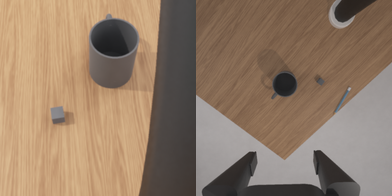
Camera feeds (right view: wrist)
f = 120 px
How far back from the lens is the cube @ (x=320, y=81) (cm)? 48.3
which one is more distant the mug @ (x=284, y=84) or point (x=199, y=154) point (x=199, y=154)
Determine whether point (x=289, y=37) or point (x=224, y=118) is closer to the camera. point (x=289, y=37)
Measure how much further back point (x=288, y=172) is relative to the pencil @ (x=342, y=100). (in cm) 113.0
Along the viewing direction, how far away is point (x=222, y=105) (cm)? 51.7
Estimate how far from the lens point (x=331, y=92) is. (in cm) 51.9
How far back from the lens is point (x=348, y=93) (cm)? 52.3
